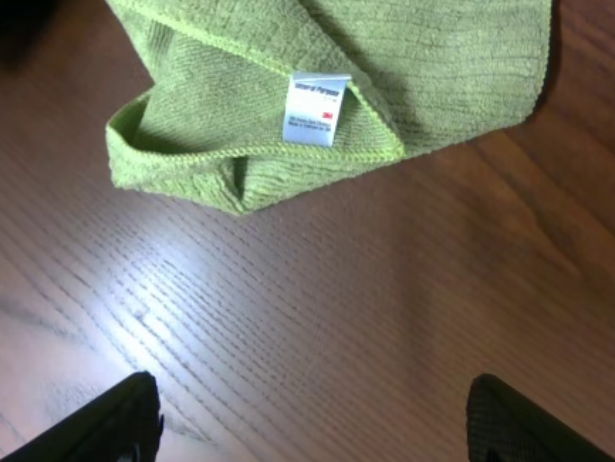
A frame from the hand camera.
how far and which way, in camera directions (left/right, up/down, forward/back), is the white tag at 317,88 from the yellow-green cloth at 441,49? [inches]

2.2 inches to the left, 1.0 inches down and 1.0 inches back

At a 2 inches opening, is the white tag narrow enough for the gripper fingers? Write 1 for yes and 0 for no.

1

